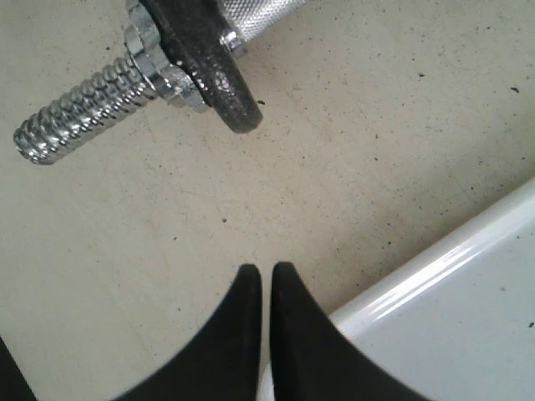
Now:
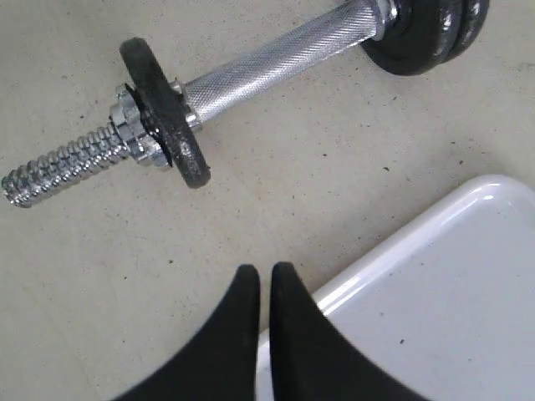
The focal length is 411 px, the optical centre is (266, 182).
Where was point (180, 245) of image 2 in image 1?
[234, 201]
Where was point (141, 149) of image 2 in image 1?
[168, 84]
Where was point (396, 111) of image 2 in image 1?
[533, 1]
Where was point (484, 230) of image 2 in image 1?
out of view
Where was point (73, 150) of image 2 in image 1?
[88, 92]
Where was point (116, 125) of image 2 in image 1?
[133, 55]
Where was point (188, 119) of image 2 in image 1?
[227, 37]
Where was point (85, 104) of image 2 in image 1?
[110, 30]
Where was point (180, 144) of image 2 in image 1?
[213, 75]
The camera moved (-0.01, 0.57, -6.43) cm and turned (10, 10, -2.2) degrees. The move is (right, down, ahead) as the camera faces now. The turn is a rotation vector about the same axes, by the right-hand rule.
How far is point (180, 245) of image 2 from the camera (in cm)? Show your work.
Match in image 1: (234, 201)
Lens distortion: small
With the camera's turn undone = (234, 201) rotated by (-10, -10, 2.2) degrees = (156, 273)
Shift in y = 273 - 245 = 28 px
Pixels from centre = 273 - 182 = 91 px
Depth = (focal length × move down - pixels from centre × move ahead) / shift = (411 × 0.57 - 91 × (-6.43)) / 28 = (234.27 - (-585.13)) / 28 = 819.4 / 28 = 29.3 cm
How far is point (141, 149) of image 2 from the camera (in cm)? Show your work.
Match in image 1: (168, 84)
Lens distortion: small
With the camera's turn undone = (168, 84) rotated by (-10, -10, 2.2) degrees = (95, 149)
Shift in x = 95 - 141 = -46 px
Pixels from centre = 95 - 266 = -171 px
Depth = (focal length × move right - pixels from centre × move ahead) / shift = (411 × (-0.01) - (-171) × (-6.43)) / (-46) = (-4.11 - 1099.53) / (-46) = -1103.64 / (-46) = 24.0 cm
